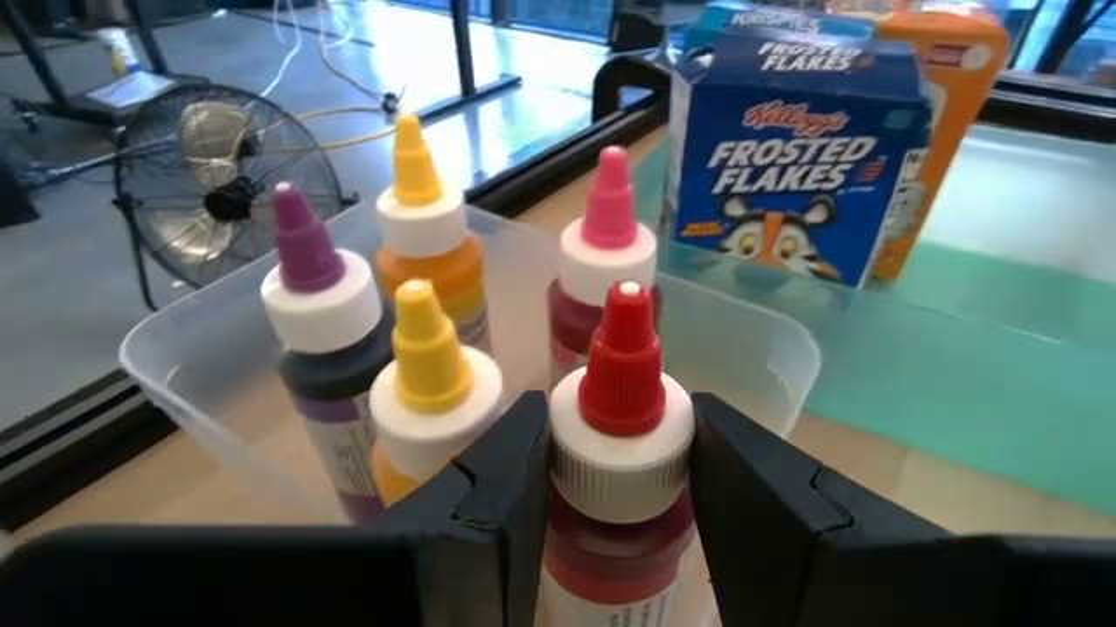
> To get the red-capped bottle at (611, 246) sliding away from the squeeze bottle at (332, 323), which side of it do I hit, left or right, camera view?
left
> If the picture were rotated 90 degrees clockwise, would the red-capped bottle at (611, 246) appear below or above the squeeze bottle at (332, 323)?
below
